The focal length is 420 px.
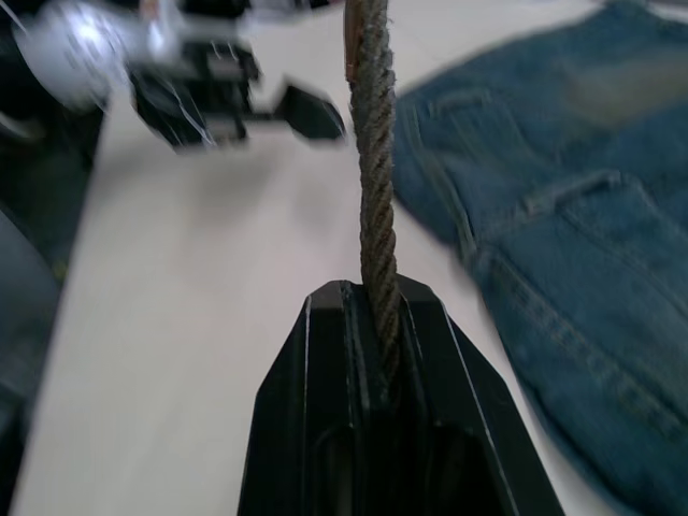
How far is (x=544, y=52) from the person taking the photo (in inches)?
17.59

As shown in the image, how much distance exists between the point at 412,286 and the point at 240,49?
25.2 centimetres

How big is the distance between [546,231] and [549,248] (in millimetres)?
14

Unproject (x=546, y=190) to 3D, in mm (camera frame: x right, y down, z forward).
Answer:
(140, -44, 286)

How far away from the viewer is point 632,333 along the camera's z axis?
21.3cm

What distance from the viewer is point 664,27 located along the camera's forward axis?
1.462 feet

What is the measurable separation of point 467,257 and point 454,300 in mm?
29

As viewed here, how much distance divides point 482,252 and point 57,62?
320 mm

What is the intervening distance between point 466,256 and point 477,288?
2.2 cm

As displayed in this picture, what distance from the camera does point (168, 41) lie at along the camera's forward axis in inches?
10.21

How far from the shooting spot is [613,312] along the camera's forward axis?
0.223 meters

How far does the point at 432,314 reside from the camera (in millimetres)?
69

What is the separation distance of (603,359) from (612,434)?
38mm

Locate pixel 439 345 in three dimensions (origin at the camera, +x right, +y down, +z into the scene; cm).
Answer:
(1.5, 1.4, 6.4)

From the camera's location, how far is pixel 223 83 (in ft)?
0.866

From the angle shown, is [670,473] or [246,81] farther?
[246,81]

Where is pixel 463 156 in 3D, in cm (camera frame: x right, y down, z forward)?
(9.5, -7.8, 33.2)

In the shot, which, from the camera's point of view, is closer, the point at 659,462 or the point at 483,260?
the point at 659,462

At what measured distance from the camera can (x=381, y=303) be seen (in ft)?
0.230

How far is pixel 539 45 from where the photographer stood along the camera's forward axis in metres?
0.456
